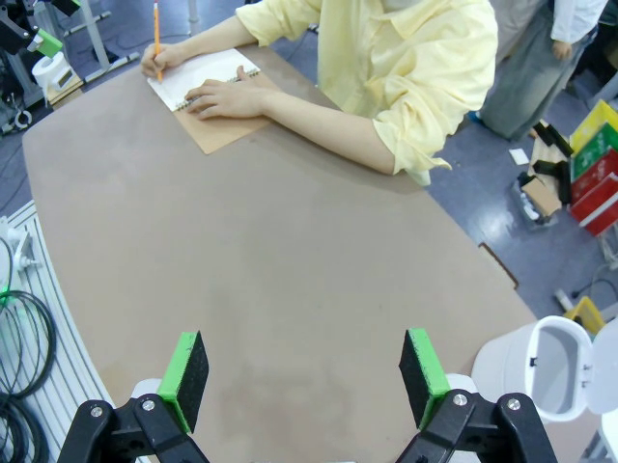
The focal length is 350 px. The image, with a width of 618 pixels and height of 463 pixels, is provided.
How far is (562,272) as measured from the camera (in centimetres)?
157.4

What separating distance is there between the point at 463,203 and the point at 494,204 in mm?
211

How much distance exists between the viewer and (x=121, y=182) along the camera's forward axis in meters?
0.535

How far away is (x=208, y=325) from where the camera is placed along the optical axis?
1.487 feet

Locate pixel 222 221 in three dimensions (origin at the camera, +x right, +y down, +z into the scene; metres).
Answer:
(-0.132, -0.029, 0.523)

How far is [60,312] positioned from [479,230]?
172.9cm

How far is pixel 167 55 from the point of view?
617 mm

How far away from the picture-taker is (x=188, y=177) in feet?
1.808

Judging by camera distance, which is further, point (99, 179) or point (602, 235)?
point (602, 235)

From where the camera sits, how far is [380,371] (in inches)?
17.66

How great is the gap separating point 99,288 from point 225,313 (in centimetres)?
19.9

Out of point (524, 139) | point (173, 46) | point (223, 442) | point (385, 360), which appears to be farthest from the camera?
point (524, 139)

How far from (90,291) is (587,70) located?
4763 mm

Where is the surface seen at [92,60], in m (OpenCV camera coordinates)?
(-1.648, -1.372, 2.050)

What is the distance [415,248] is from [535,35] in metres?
1.558

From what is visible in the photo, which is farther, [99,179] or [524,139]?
[524,139]

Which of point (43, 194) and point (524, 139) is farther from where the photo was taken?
point (524, 139)

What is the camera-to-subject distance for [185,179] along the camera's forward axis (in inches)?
21.58

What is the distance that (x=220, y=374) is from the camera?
427 mm

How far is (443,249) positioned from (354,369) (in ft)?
0.794

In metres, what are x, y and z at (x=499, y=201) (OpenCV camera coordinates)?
(1.043, -0.217, 1.720)

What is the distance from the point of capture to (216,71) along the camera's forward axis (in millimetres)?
671

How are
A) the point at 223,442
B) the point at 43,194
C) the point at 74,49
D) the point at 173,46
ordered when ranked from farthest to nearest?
the point at 74,49 → the point at 173,46 → the point at 43,194 → the point at 223,442
